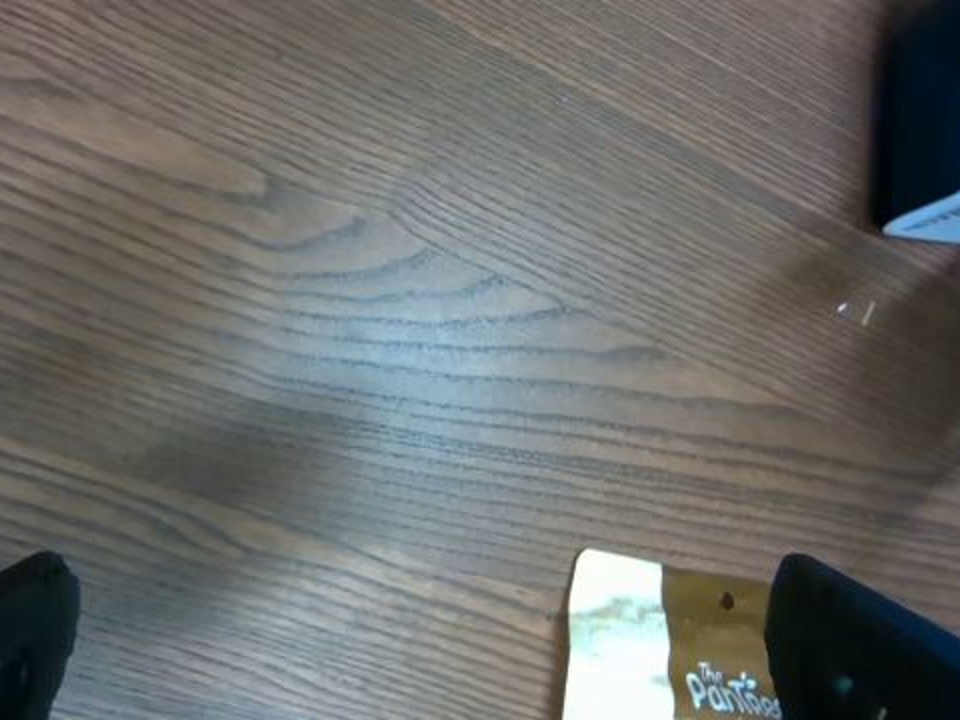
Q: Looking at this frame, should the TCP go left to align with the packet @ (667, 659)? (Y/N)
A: N
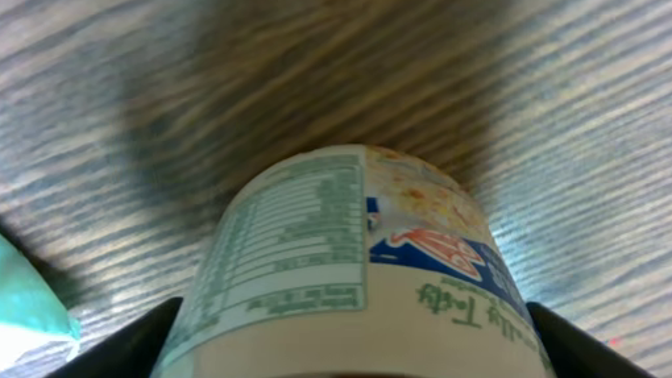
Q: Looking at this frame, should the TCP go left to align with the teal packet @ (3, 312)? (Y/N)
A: Y
